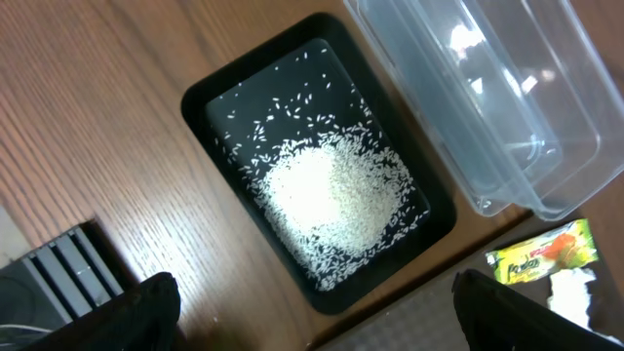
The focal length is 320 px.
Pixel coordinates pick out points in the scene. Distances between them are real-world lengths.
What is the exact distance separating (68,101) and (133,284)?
198 mm

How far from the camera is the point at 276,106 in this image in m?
0.35

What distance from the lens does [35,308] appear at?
0.983 feet

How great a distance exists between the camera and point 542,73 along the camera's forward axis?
0.35 m

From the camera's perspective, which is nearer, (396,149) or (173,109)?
(173,109)

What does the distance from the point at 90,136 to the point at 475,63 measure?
0.44 m

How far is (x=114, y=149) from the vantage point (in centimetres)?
32.5

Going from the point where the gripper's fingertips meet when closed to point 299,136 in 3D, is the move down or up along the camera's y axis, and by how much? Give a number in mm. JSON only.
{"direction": "up", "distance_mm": 77}

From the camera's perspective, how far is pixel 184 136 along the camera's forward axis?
1.097ft

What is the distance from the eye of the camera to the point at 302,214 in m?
0.35

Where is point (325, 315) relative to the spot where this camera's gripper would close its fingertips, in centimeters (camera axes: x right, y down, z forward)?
(1.3, 12.5, 26.4)

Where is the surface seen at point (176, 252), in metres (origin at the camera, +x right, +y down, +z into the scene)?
(-0.146, 0.080, 0.335)

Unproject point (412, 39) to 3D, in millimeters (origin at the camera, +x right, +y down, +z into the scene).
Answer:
(95, -133, 306)

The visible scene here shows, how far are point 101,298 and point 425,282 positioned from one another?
1.141ft

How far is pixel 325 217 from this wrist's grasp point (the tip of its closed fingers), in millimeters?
263

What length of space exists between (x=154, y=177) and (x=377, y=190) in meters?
0.24

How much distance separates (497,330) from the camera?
0.08m

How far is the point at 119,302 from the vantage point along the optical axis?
7.1 cm

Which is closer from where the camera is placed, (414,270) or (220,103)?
(220,103)

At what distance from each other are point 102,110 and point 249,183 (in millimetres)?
167

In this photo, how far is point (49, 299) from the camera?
300mm

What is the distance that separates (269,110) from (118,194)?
0.591ft

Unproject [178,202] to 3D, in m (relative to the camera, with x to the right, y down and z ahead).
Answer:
(-0.144, 0.027, 0.334)

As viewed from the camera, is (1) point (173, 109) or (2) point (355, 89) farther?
(2) point (355, 89)

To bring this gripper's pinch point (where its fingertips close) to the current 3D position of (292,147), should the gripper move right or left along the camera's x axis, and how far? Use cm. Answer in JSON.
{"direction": "left", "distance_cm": 2.3}
